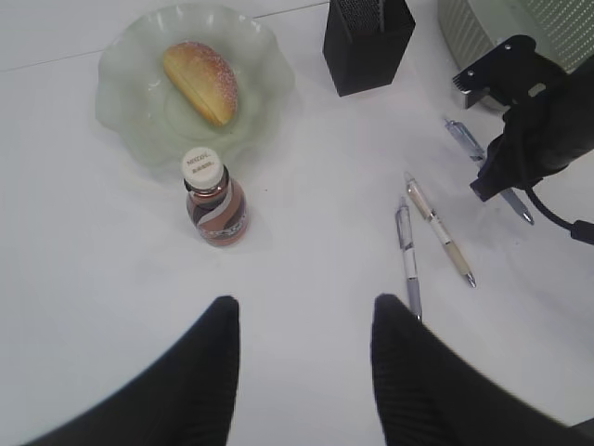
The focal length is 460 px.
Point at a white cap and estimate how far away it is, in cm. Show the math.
Pixel: (202, 169)
Edges: (182, 168), (224, 168)
Apparent size = 224 − 182 = 42 px
Actual size ≈ 3.2 cm
Distance from the camera = focal length × actual size ÷ apparent size = 460 × 3.2 ÷ 42 = 35.0 cm
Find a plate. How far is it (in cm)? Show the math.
Pixel: (139, 104)
Edges: (95, 97), (289, 65)
Apparent size = √((289 − 95)² + (97 − 65)²) = 197 px
Actual size ≈ 21.8 cm
Distance from the camera = focal length × actual size ÷ apparent size = 460 × 21.8 ÷ 197 = 50.9 cm
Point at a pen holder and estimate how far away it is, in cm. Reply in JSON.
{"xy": [362, 59], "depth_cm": 51.2}
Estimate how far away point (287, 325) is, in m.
0.48
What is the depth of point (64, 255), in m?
0.50
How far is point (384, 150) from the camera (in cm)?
55.6
